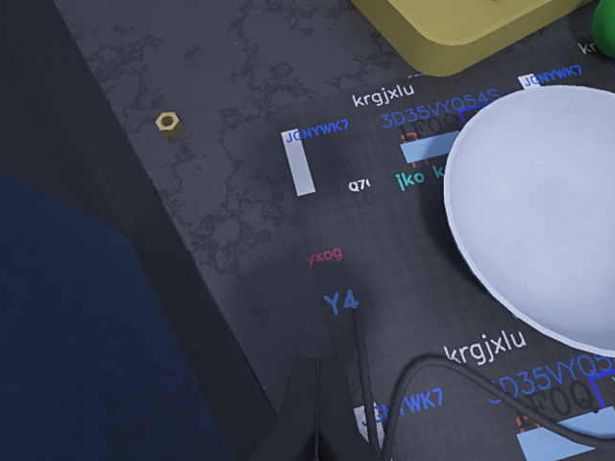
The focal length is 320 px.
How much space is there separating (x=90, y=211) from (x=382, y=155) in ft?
3.576

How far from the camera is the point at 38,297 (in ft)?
1.689

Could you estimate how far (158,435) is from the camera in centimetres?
58.5

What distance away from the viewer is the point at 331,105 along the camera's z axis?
0.854ft

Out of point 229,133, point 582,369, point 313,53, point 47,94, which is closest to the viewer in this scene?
point 582,369

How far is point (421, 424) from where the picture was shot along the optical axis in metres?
0.186

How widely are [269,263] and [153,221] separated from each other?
91.8 centimetres

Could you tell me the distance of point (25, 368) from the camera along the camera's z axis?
422 millimetres

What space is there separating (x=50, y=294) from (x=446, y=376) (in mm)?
620

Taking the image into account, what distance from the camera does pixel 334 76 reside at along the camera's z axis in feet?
0.886

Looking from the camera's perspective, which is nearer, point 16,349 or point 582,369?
point 582,369

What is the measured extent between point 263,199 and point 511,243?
17.4cm

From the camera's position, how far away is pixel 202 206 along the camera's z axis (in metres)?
0.237

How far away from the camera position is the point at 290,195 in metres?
0.237

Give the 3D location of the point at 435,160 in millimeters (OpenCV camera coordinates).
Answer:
(97, -53, 240)

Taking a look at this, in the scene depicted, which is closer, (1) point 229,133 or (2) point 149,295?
(1) point 229,133

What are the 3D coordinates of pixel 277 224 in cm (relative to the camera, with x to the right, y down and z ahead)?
(-2.1, -0.5, 23.0)

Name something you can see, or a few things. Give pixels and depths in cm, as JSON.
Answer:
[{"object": "nut", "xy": [165, 121], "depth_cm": 25.9}, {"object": "bowl", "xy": [590, 220], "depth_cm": 21.5}]
